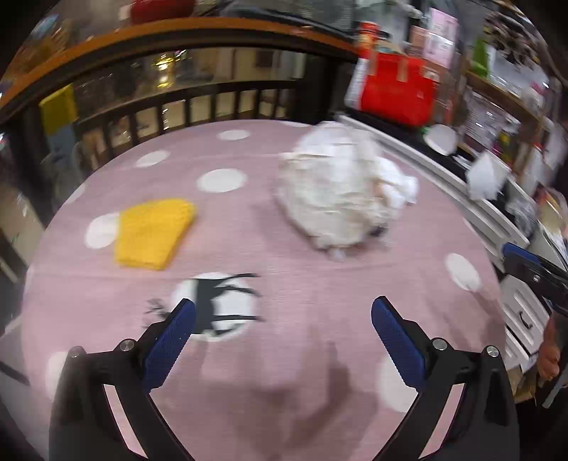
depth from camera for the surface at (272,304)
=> Estimated at 18.1 centimetres.
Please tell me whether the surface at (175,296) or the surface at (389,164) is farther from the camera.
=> The surface at (389,164) is more distant.
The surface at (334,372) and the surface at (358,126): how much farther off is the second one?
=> It's 51.1 centimetres farther away.
